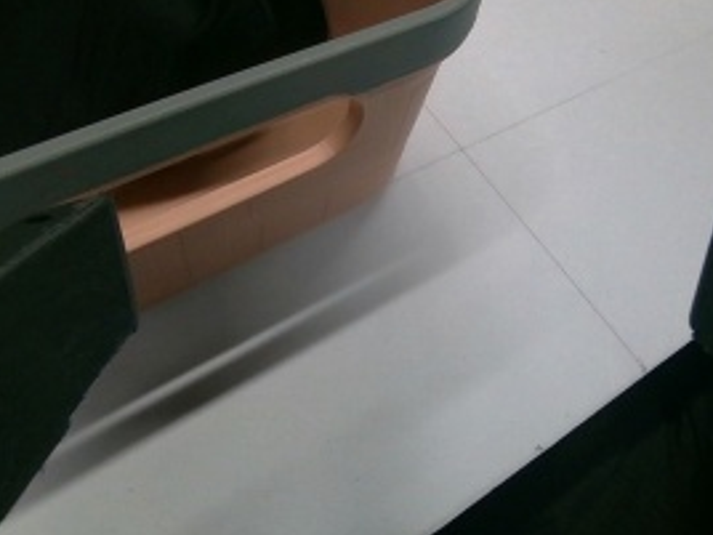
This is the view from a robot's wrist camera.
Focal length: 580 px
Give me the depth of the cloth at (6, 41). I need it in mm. 175 mm
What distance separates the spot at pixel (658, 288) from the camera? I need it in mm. 211 mm
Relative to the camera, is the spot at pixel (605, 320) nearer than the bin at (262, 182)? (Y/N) N
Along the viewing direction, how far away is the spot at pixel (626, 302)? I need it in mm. 206 mm
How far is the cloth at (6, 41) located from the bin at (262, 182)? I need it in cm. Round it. 9 cm
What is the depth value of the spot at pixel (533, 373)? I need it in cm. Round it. 19 cm
